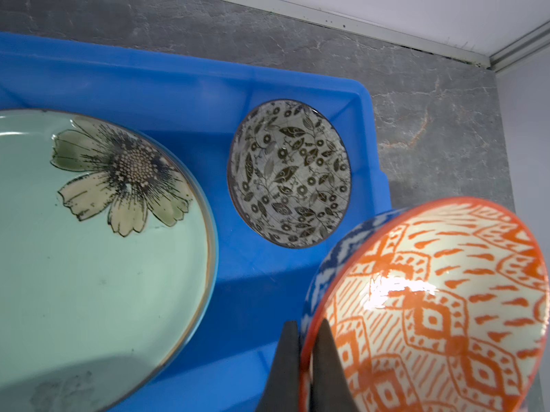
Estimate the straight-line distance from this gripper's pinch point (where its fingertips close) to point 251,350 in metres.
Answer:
0.178

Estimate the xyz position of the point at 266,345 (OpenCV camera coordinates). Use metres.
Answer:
(-0.007, 0.137, 0.249)

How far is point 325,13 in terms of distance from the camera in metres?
0.331

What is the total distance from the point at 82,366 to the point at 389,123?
40.8 cm

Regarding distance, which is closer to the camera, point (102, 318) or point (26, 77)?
point (26, 77)

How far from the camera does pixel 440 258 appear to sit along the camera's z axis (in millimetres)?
111

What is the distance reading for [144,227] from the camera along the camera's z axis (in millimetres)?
200

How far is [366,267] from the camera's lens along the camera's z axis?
118 millimetres

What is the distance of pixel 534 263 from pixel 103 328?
26.5 cm

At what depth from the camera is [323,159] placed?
0.767 ft

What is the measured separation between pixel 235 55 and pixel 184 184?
168 mm

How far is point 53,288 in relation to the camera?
0.184 m

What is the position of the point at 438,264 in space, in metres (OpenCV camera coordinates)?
(0.086, 0.028, 0.113)

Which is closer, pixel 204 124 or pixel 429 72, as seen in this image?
pixel 204 124

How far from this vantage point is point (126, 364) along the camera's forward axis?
185 millimetres

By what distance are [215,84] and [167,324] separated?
6.84 inches

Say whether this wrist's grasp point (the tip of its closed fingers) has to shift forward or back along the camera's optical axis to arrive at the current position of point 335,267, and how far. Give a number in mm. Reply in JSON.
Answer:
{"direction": "back", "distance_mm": 19}

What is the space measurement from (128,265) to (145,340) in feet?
0.179

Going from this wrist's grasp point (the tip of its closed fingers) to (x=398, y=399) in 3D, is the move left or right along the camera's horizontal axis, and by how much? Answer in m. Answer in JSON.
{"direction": "right", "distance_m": 0.056}

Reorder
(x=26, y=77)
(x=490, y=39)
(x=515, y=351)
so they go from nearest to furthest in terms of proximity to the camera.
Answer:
(x=515, y=351)
(x=26, y=77)
(x=490, y=39)

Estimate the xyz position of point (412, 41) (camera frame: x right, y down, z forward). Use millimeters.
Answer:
(242, -270, 376)

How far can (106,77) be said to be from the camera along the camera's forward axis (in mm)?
159

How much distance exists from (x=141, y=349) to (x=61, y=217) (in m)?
0.108

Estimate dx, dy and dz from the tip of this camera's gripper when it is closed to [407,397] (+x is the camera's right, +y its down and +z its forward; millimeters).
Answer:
(61, 46, 23)

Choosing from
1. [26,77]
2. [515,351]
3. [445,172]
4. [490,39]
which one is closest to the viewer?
[515,351]

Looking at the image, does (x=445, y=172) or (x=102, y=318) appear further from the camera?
(x=445, y=172)

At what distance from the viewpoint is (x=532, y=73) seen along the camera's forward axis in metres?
0.385
